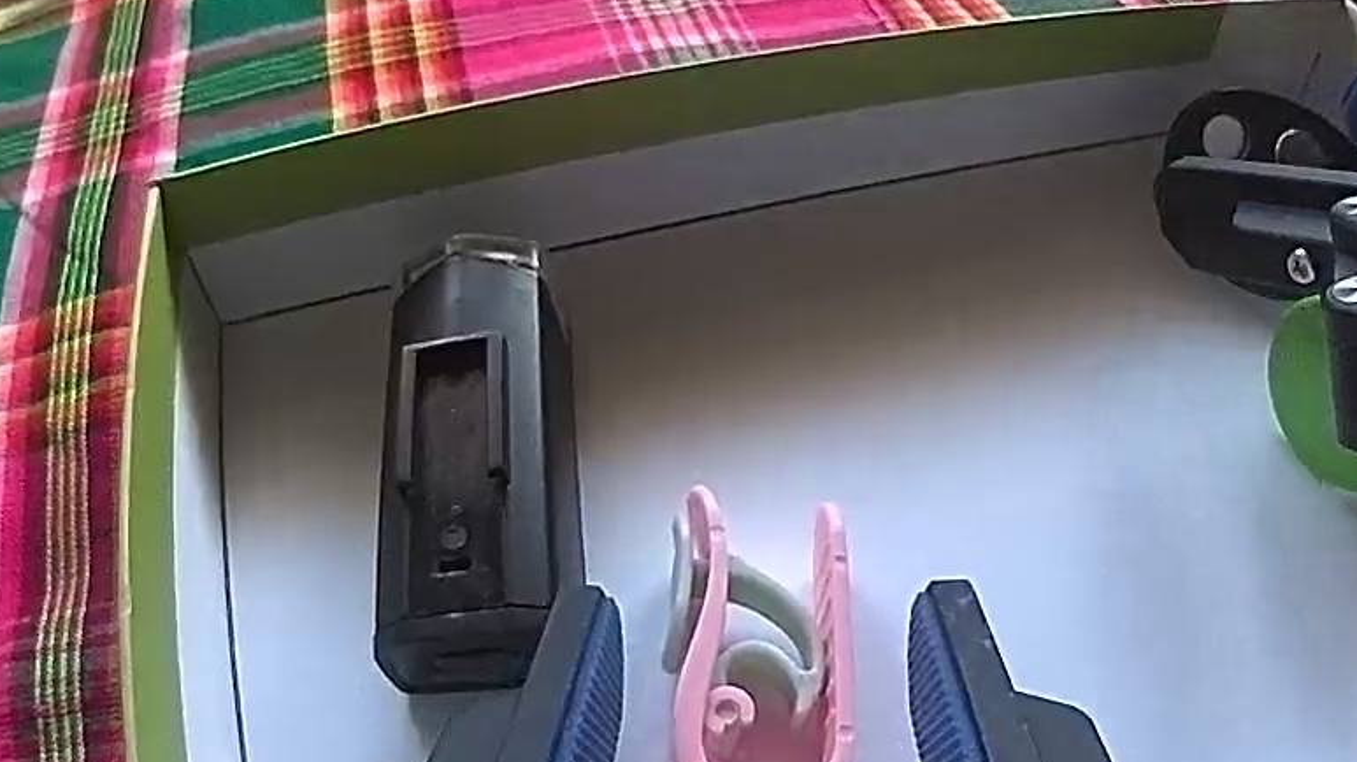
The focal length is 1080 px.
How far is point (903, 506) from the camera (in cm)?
16.0
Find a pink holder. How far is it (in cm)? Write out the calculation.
Pixel: (764, 718)
Edge pixels: (676, 675), (854, 675)
Size in pixels = 854 − 676 = 178 px
Real size ≈ 2.1 cm
Distance from the camera = focal length × real size ÷ size in pixels = 1080 × 2.1 ÷ 178 = 12.7 cm
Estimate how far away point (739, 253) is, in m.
0.189
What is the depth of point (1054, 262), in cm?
19.3
